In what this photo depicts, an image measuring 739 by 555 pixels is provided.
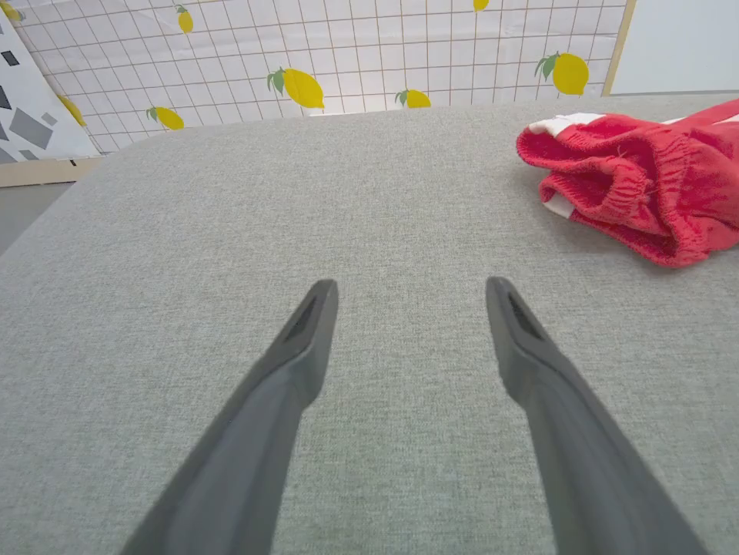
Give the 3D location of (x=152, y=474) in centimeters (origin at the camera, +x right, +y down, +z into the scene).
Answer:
(-9.1, 8.3, 16.5)

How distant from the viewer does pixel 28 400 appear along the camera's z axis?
19.8 cm

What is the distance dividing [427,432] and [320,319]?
0.091 metres

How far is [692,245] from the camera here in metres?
0.167

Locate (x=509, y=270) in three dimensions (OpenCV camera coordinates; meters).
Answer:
(0.077, -0.004, 0.200)

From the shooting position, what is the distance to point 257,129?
1.250 ft

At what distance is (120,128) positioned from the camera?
949mm

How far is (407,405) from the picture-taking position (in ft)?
0.540

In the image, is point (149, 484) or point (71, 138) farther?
point (71, 138)

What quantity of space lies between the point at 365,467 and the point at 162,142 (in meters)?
0.391

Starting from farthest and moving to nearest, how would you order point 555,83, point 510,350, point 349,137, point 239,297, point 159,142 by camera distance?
point 555,83 → point 159,142 → point 349,137 → point 239,297 → point 510,350

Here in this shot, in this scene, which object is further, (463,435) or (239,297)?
(239,297)

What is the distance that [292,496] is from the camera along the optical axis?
0.152m

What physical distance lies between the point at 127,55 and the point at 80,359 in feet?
2.894

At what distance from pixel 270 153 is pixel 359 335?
21.2 cm

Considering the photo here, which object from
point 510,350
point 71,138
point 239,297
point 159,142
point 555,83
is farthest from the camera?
point 71,138

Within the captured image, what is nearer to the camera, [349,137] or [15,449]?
[15,449]

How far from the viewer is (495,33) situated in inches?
28.39

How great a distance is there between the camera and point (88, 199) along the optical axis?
1.103ft

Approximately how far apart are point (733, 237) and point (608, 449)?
0.635ft

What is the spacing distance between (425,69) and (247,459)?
877 millimetres

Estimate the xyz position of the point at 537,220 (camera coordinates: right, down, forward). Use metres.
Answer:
(0.103, -0.036, 0.222)

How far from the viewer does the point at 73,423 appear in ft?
0.607
